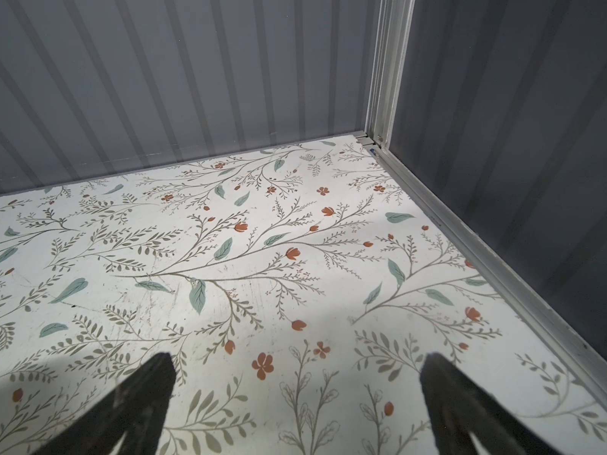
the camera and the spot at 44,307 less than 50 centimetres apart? Yes
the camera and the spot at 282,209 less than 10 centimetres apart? No
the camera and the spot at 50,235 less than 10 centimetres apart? No
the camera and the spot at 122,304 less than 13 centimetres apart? No
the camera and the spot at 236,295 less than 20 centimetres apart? No
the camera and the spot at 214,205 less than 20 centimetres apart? No
